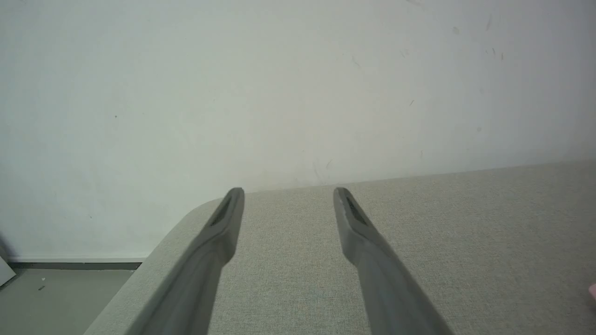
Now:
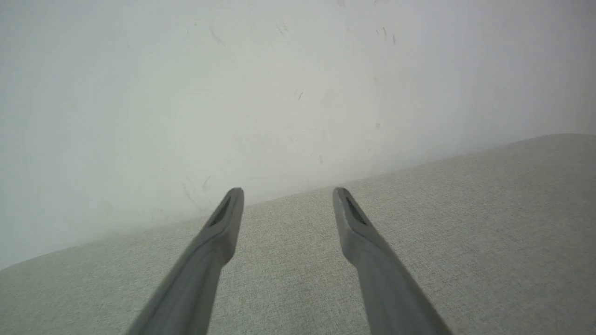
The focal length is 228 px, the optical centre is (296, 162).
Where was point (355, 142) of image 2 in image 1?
[454, 143]
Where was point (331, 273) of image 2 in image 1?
[433, 220]
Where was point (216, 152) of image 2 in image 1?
[340, 141]
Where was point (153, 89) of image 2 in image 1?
[307, 96]
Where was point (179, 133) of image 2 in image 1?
[318, 126]
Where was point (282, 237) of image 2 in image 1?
[396, 200]
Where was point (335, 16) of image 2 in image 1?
[449, 42]
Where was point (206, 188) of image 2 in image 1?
[328, 166]
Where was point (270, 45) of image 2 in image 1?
[393, 65]
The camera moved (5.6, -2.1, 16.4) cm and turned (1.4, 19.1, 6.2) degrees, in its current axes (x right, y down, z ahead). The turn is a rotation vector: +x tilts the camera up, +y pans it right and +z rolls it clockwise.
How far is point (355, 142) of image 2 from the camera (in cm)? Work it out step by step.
In image 1: (454, 143)
Lens distortion: small
Without the rotation = (454, 143) rotated by (-1.4, -19.1, -6.2) degrees = (358, 140)
Disparity in x = 358 − 355 = 3 px, too small to triangulate
Estimated depth ≈ 47.1 cm
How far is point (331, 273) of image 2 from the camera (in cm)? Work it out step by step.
In image 1: (433, 220)
Lens distortion: small
Without the rotation = (433, 220) rotated by (-1.4, -19.1, -6.2) degrees = (349, 209)
Disparity in y = 209 − 273 = -64 px
Pixels from centre = 209 − 162 = 47 px
Depth = (focal length × move down − pixels from centre × move ahead) ÷ disparity = (228 × (-2.1) − 47 × 16.4) ÷ (-64) = (-478.8 − 770.8) ÷ (-64) = -1249.6 ÷ (-64) = 19.5 cm
